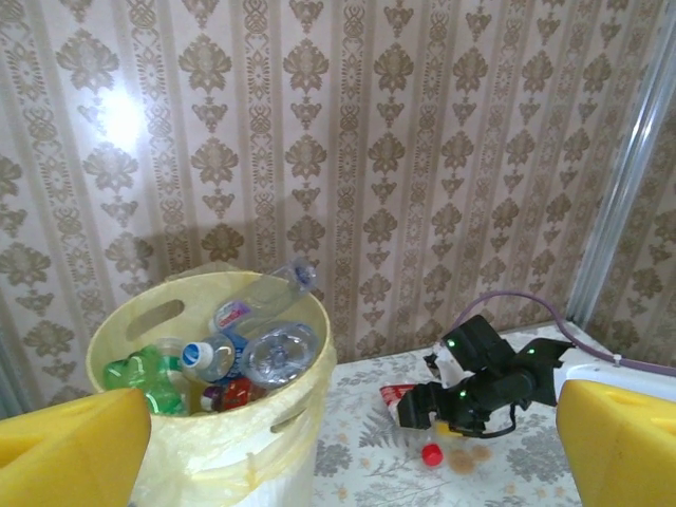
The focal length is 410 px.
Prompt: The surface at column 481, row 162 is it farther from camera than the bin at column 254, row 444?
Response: yes

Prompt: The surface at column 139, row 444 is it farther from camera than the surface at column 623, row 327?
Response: no

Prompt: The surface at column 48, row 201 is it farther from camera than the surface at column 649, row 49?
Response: no

